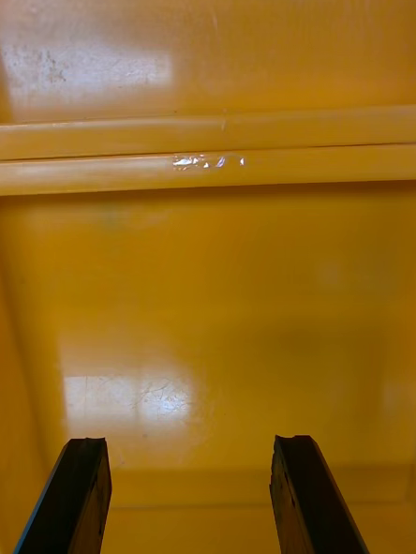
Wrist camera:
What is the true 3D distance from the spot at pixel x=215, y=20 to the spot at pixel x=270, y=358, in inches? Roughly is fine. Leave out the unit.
8

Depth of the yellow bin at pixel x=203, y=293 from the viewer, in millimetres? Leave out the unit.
248

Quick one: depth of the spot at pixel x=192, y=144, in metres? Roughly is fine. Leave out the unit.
0.16

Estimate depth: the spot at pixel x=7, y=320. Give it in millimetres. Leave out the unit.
247

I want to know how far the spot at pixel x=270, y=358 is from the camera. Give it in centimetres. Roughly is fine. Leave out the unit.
26

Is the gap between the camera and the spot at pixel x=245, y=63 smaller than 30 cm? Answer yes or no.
yes

